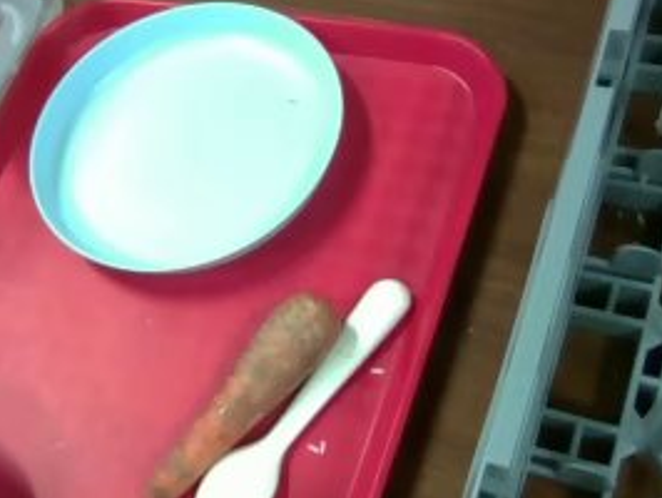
Since the pale blue plate at 192,118 won't move, the carrot must go to the left in the image to meet it.
In image terms, the vertical direction the pale blue plate at 192,118 must move to reach the carrot is down.
